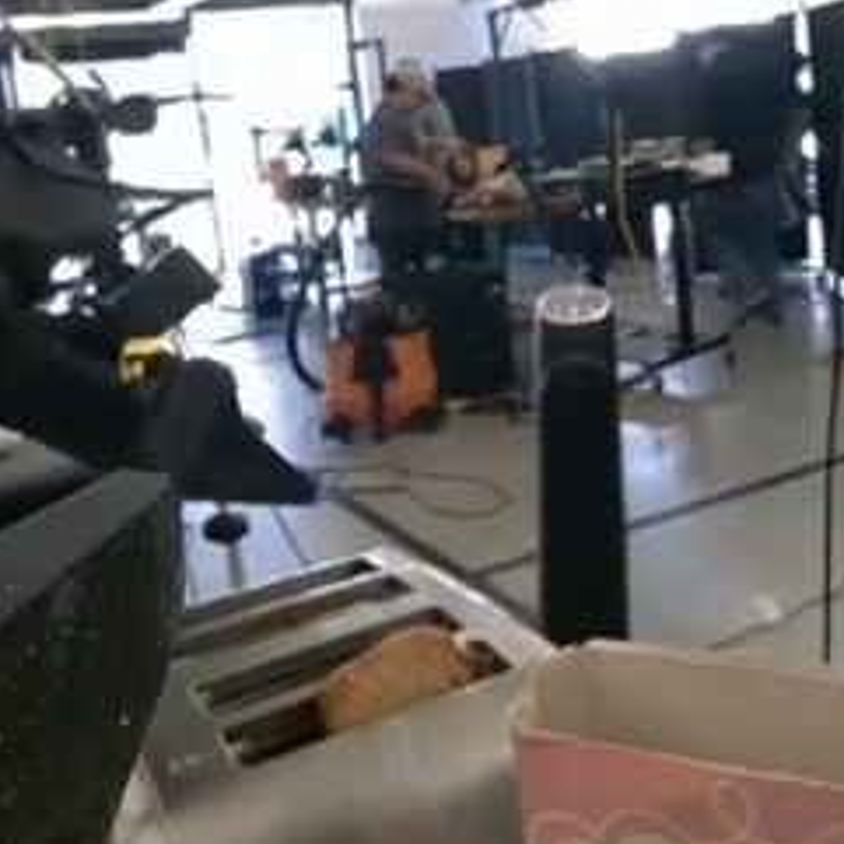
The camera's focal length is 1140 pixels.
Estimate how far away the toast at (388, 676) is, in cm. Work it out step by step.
Physical size ≈ 7.7 cm
Opposite edges: (317, 705), (463, 647)
Size in the image = √((463 - 317)² + (705 - 647)²) = 157 px
Distance from the camera = focal length · physical size / size in the image = 1140 · 7.7 / 157 = 55.9 cm
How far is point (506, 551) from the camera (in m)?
3.31
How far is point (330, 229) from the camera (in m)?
5.01
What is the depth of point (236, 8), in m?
5.09
